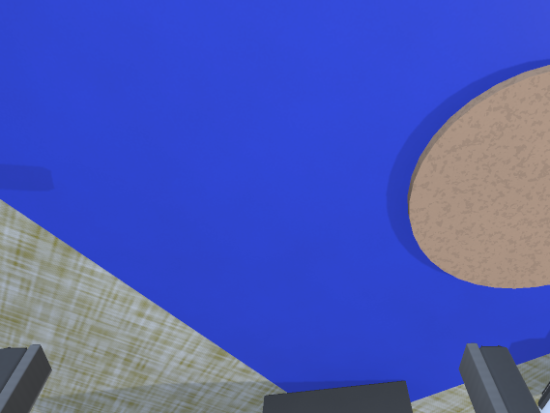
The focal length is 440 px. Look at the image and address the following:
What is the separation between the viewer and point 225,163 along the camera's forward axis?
15.1 cm

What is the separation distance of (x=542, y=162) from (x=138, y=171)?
13.4 cm

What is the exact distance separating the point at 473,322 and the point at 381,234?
0.222 feet

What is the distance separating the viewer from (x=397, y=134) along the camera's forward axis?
0.140 meters

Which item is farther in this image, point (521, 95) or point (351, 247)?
point (351, 247)

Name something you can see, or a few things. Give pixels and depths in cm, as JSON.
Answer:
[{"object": "coaster", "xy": [514, 182], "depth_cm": 14.2}]

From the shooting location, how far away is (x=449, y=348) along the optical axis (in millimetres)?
203

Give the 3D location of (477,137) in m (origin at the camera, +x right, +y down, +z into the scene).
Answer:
(0.063, -0.021, 0.134)

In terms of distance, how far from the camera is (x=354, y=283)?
0.182 meters

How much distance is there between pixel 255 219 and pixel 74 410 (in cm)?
19.1

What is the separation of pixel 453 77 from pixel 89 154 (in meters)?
0.121

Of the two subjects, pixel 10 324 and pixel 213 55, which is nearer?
pixel 213 55

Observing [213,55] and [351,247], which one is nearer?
[213,55]

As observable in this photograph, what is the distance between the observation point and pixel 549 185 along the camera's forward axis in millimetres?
142

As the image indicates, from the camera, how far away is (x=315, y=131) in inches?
5.56

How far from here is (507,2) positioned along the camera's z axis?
114mm

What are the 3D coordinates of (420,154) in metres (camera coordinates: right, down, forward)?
(0.048, -0.017, 0.143)

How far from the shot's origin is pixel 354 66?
0.128 metres
